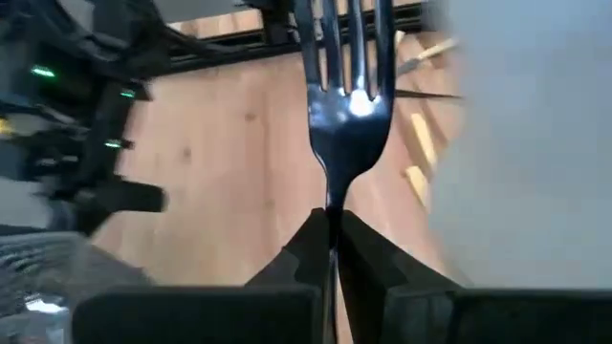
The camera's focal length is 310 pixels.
camera range to the dark fork at (346,105) (mm) = 98
camera range to point (229,20) (mm) = 691
camera range to point (227,21) (mm) = 694
camera range to point (343,277) (mm) = 89
camera range to point (121,202) (mm) = 307
camera range to point (164,233) (mm) = 424
viewer distance to point (23,17) (mm) = 269
point (227,197) distance to camera (mm) = 447
